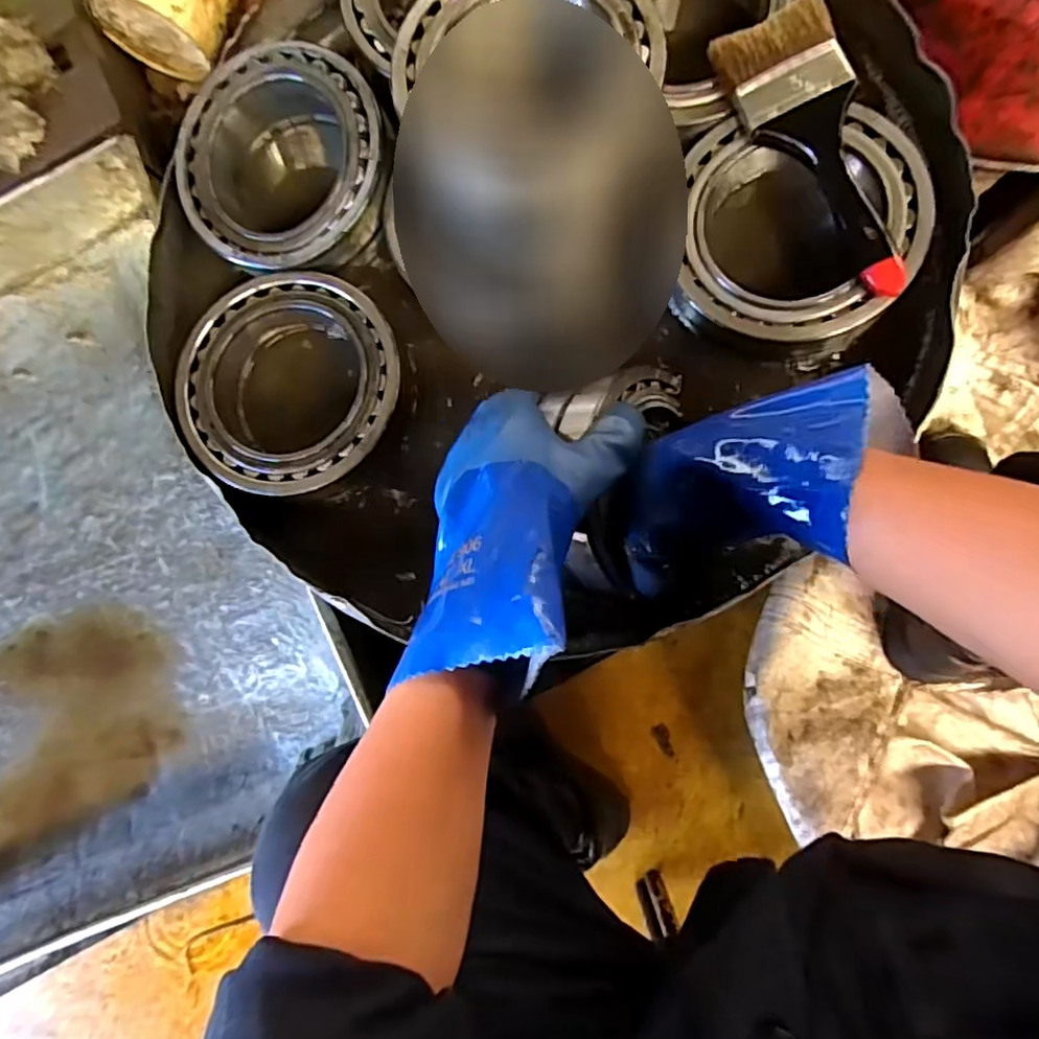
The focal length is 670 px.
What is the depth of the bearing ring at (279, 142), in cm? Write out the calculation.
Endpoints: (279, 41), (279, 272)
True size ~ 17.3 cm
Apparent size = 272 - 41 = 231 px
Depth = focal length * true size / apparent size = 670 * 17.3 / 231 = 50.2 cm
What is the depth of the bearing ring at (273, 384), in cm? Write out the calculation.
Endpoints: (174, 384), (401, 384)
True size ~ 16.6 cm
Apparent size = 401 - 174 = 227 px
Depth = focal length * true size / apparent size = 670 * 16.6 / 227 = 49.0 cm
